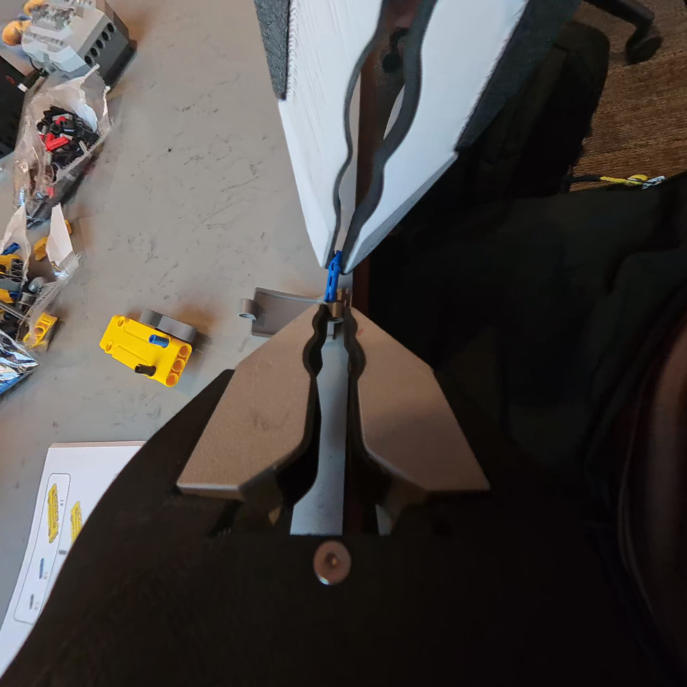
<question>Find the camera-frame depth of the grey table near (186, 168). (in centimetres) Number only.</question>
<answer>21.7</answer>
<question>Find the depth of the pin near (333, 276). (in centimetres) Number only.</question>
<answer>14.3</answer>
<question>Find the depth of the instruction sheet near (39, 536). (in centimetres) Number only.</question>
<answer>17.6</answer>
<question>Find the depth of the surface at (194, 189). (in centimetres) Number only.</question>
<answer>21.0</answer>
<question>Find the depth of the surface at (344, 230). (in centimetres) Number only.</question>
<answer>16.8</answer>
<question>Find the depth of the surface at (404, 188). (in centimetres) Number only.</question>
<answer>11.6</answer>
